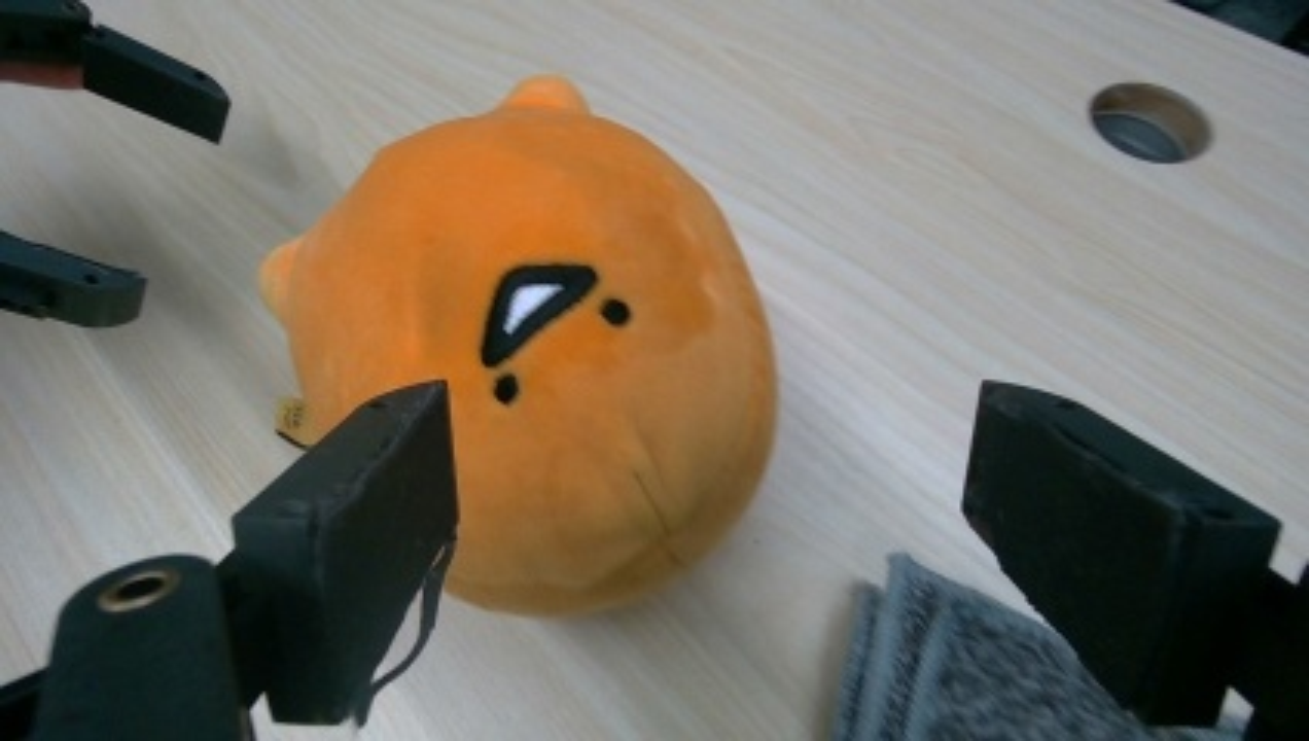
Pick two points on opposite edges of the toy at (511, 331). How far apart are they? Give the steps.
Physical size: about 12.5 cm
Edge pixels: (358, 178), (718, 538)
Size in the image = sqrt((718 - 358)^2 + (538 - 178)^2) = 509 px
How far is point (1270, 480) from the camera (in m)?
0.216
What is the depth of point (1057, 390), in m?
0.233
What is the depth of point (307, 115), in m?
0.309
